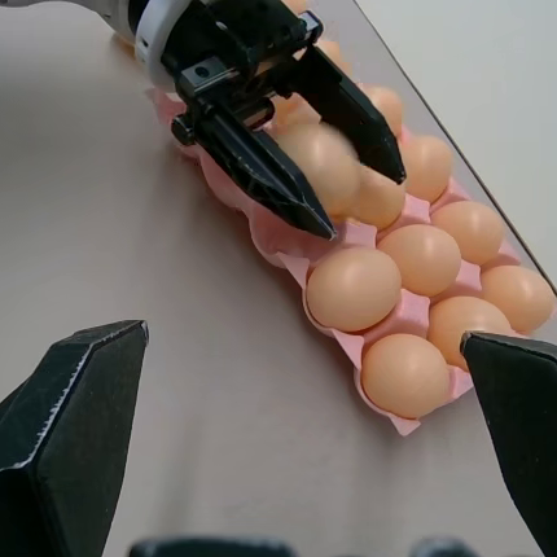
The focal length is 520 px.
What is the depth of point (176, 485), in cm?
20.7
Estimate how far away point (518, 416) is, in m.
0.08
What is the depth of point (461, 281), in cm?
26.8
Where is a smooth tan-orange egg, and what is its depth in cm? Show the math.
Position in the image: (352, 290)
Edges: (306, 290), (399, 290)
Size in the image = 399 - 306 = 93 px
Physical size ≈ 4.4 cm
Distance from the camera = focal length * physical size / size in the image = 520 * 4.4 / 93 = 24.6 cm
